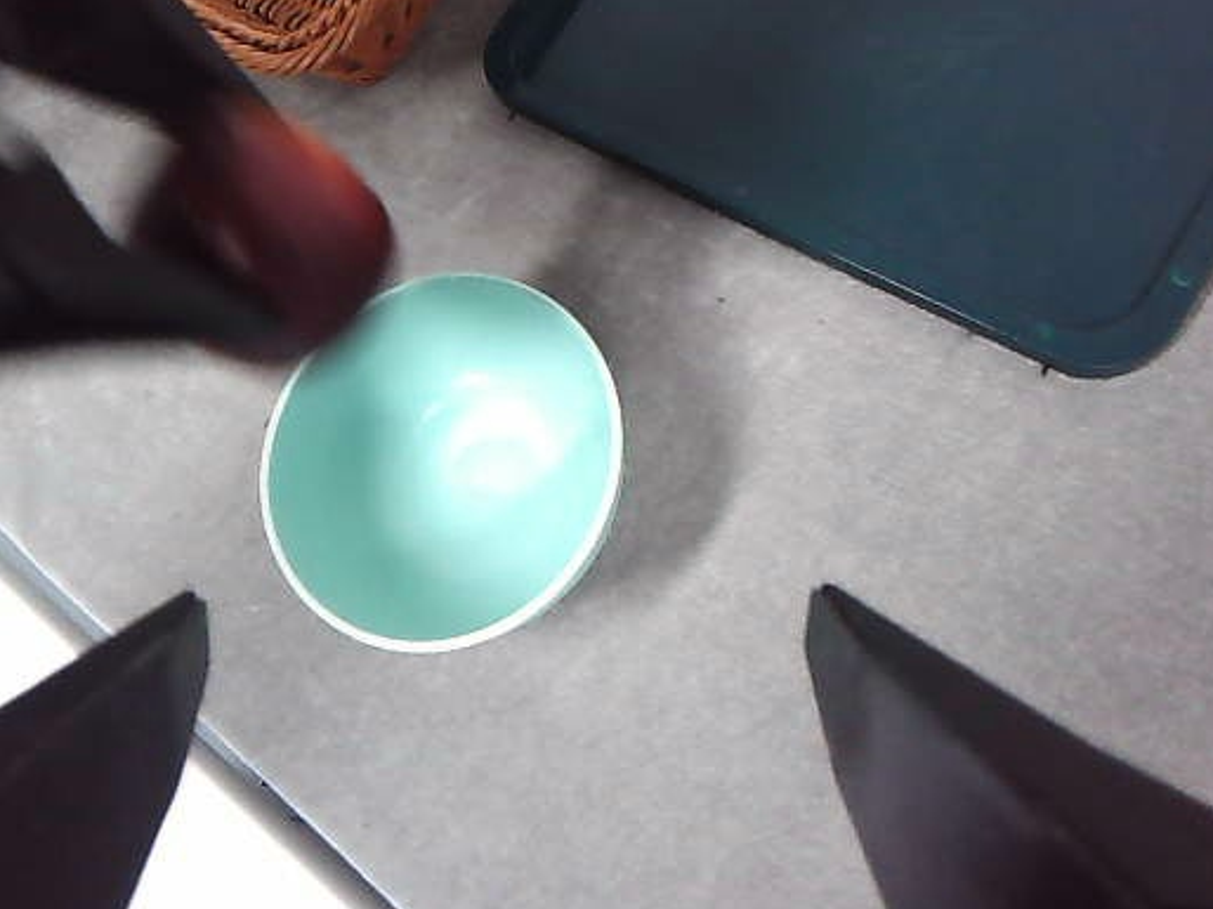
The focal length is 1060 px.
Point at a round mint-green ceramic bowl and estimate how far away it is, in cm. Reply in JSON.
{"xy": [444, 452], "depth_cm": 38.8}
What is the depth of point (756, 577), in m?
0.339
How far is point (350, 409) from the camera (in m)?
0.376
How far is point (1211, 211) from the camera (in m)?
0.325
